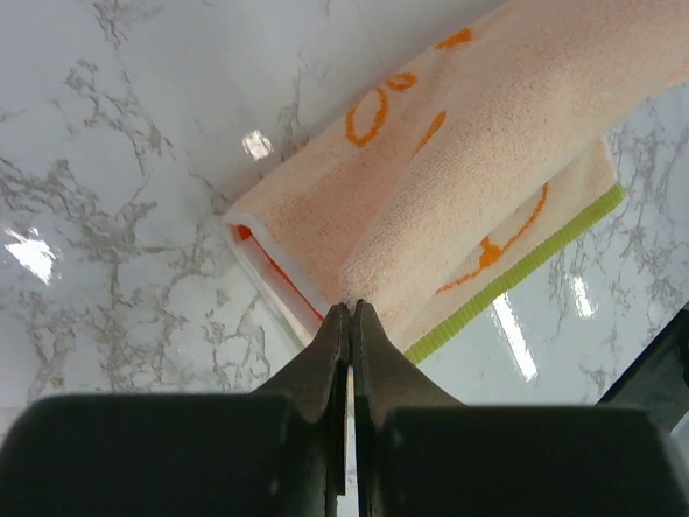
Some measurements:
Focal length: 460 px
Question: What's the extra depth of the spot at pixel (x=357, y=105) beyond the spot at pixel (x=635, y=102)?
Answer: Around 1.4 inches.

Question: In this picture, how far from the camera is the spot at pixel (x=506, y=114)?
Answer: Around 6.5 inches.

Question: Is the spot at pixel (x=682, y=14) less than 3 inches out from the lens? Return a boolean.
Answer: False

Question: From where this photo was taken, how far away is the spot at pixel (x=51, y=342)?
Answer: Around 7.3 inches.

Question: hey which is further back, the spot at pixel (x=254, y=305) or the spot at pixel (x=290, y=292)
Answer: The spot at pixel (x=254, y=305).

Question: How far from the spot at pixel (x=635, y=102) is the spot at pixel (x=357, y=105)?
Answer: Around 4.7 inches.

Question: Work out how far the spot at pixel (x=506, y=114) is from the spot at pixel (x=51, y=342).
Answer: Around 7.8 inches.

